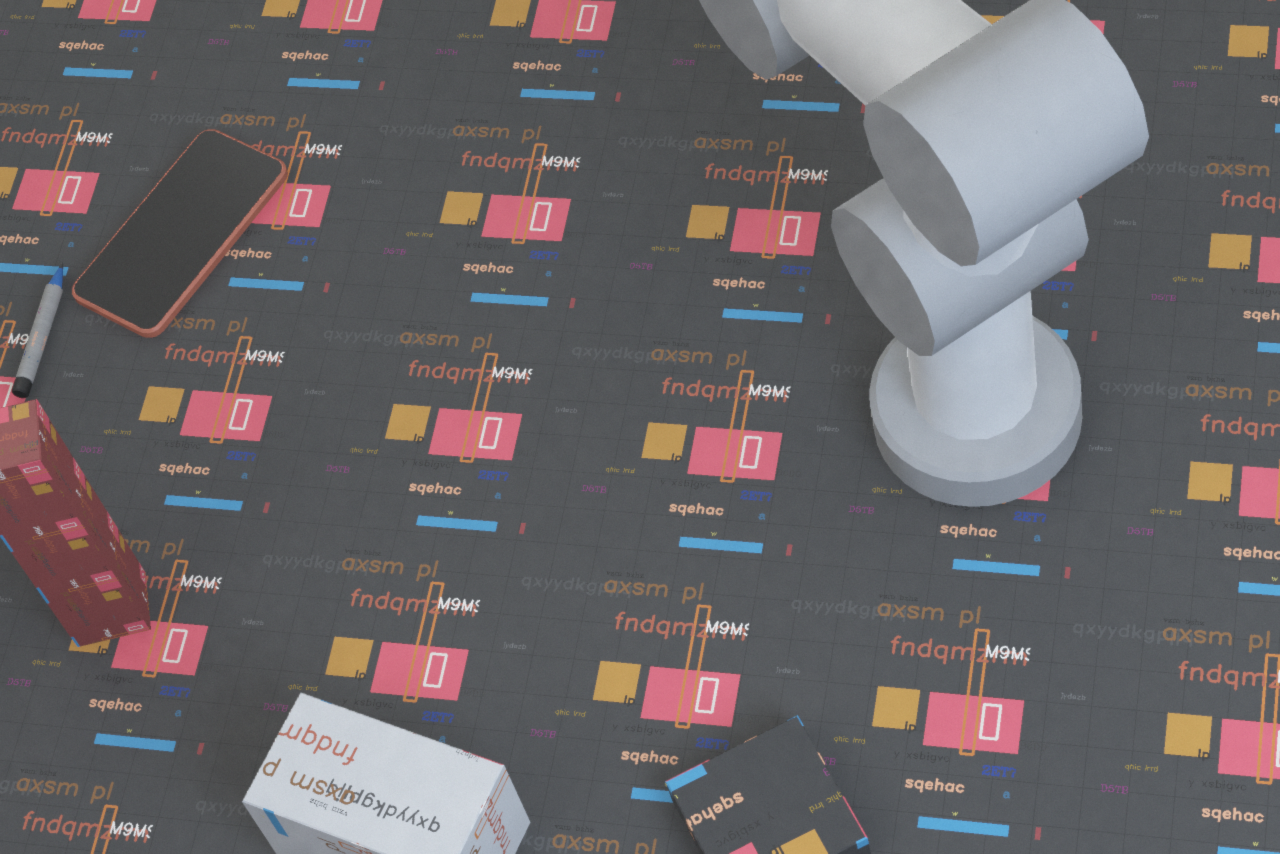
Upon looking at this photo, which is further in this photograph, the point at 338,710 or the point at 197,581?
the point at 197,581

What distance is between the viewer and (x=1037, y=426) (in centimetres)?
158.0

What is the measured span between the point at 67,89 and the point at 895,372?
60.3cm

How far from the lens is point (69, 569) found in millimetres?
1570

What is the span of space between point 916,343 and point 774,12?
0.187 metres

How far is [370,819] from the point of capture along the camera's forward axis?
4.831 feet

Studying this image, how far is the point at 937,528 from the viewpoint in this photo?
1596 mm

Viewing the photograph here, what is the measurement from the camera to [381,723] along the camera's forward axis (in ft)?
4.922

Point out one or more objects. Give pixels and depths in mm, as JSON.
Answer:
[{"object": "box", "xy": [65, 533], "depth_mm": 1539}]

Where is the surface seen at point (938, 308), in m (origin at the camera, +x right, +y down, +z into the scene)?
(0.149, -0.059, 1.429)

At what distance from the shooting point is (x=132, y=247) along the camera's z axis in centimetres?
177.6

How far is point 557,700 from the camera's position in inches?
62.06

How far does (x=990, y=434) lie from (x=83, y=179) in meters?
0.619

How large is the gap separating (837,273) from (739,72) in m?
0.167

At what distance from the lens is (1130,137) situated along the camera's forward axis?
1312 mm

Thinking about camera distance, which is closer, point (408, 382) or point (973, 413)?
point (973, 413)

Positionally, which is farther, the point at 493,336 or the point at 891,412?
the point at 493,336

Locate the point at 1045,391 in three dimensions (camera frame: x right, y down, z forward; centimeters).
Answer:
(22.5, -2.0, 159.1)
